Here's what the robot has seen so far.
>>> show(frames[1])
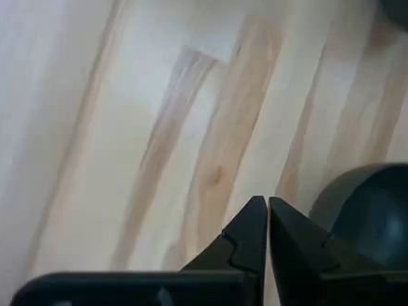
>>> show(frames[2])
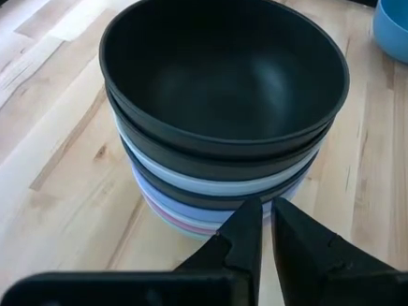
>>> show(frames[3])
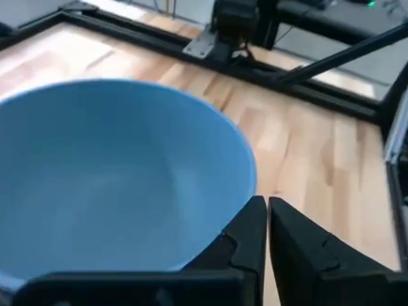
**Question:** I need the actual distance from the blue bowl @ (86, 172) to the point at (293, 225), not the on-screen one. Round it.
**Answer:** 16 cm

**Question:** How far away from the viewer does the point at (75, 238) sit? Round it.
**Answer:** 19 cm

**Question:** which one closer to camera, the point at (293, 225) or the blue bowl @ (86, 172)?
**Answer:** the point at (293, 225)

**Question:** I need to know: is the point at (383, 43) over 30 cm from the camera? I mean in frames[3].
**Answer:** yes

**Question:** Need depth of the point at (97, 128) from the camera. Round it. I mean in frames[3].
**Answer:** 20 cm

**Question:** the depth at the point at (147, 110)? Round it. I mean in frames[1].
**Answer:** 26 cm

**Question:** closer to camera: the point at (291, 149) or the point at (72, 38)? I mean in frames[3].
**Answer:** the point at (291, 149)

